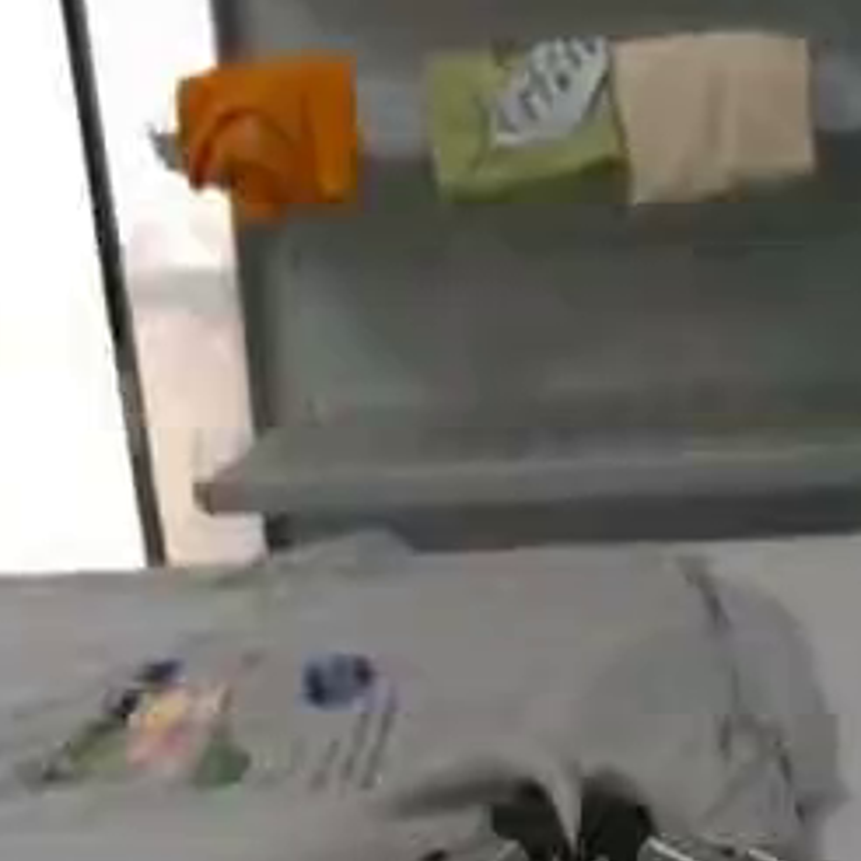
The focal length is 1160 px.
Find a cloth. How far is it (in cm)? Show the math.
Location: (715, 89)
Edges: (619, 124), (811, 105)
Size in pixels = √((811 - 619)² + (124 - 105)²) = 193 px
True size ≈ 19.1 cm
Distance from the camera = focal length · true size / size in pixels = 1160 · 19.1 / 193 = 114.8 cm
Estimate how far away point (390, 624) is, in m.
0.61
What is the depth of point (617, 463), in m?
1.25
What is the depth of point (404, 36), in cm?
151.7
